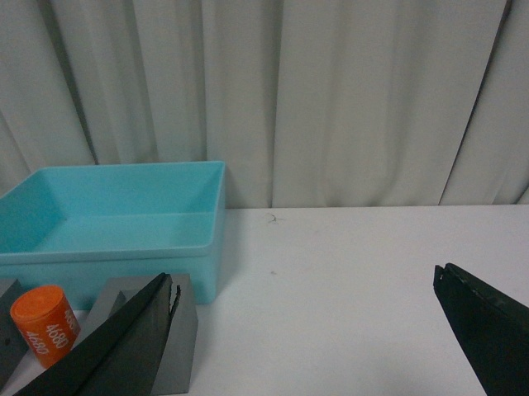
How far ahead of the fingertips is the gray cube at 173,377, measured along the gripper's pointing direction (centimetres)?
10.6 cm along the approach axis.
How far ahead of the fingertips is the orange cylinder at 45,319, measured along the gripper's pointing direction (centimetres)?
13.9 cm along the approach axis.
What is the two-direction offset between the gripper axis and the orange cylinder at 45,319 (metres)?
Aligning the claw with the orange cylinder at 45,319 in the tool frame takes 0.221 m to the left and 0.187 m down.
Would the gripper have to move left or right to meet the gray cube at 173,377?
Left, that's it.
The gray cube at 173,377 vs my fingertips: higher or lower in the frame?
The gray cube at 173,377 is lower in the frame.
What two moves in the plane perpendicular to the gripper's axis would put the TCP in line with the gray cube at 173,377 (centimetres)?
The in-plane displacement from the gripper axis to the gray cube at 173,377 amounts to 9.4 cm to the left and 22.6 cm down.
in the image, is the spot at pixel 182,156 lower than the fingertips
No.
